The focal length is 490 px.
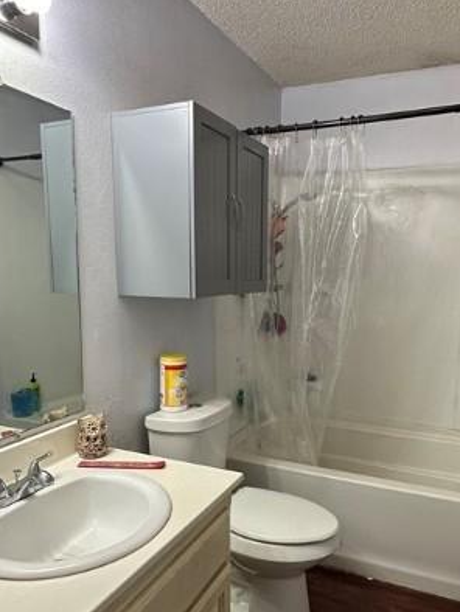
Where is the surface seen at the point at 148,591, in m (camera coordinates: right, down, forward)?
(-0.16, 0.58, 0.95)

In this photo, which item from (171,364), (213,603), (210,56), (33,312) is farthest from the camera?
(210,56)

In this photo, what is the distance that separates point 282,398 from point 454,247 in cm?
125

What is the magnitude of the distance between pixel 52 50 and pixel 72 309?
2.40ft

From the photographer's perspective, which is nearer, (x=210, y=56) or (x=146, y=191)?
(x=146, y=191)

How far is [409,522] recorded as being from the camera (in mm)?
1948

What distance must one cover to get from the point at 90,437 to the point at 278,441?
1.17 m

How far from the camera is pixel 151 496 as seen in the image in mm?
1182

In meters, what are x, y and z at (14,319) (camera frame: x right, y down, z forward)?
(-0.57, 0.04, 1.35)

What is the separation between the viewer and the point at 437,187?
2.60 metres

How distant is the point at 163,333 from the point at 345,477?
103 centimetres

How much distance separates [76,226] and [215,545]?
1.01m

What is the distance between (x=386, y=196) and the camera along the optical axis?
2.73 meters

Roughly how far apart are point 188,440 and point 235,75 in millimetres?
1690

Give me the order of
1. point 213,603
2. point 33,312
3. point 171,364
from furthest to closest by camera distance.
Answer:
point 171,364, point 33,312, point 213,603

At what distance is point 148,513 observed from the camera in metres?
1.15

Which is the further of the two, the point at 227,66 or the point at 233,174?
the point at 227,66

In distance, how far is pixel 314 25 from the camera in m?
2.11

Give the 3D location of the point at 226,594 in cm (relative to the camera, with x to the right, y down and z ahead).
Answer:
(-1, 79, 126)

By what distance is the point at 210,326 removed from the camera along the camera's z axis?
226cm

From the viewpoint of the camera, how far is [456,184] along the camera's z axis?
2554 mm

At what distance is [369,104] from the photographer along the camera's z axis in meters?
2.63
